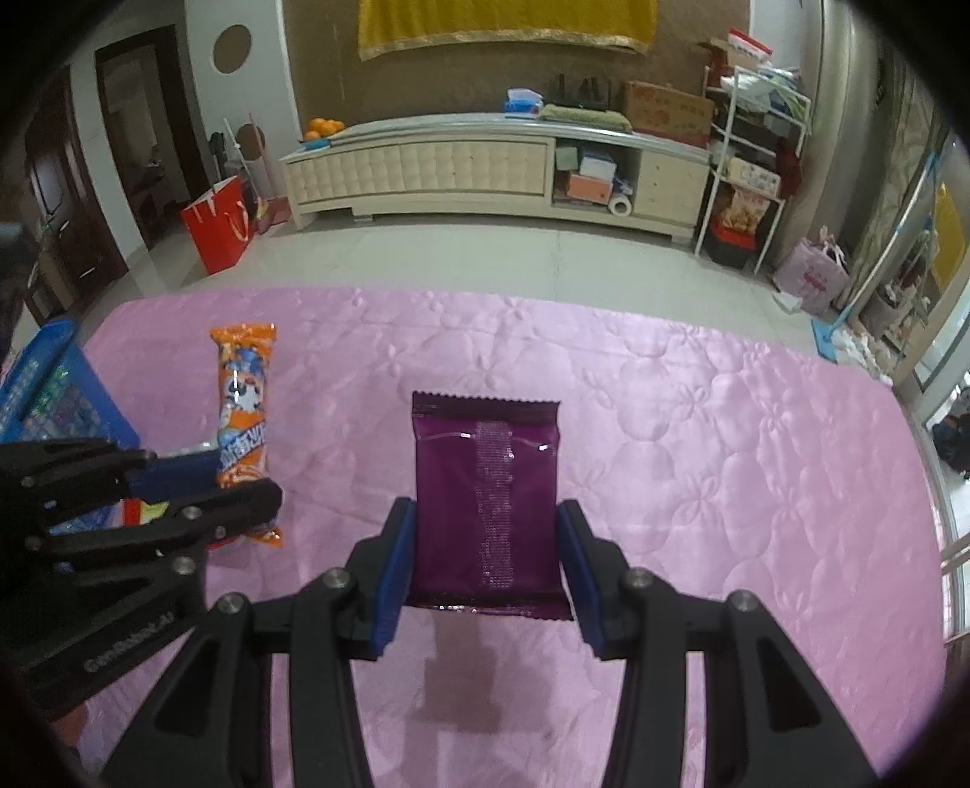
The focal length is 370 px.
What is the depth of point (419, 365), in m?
0.263
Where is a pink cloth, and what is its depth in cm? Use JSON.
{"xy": [728, 425], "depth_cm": 22.3}
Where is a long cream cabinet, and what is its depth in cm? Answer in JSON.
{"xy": [455, 164], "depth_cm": 113.8}
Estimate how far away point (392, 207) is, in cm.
130.5
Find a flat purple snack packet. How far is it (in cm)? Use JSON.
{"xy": [485, 485], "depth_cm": 12.0}
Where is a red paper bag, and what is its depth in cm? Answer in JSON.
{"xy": [222, 228], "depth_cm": 114.3}
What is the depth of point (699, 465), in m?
0.207
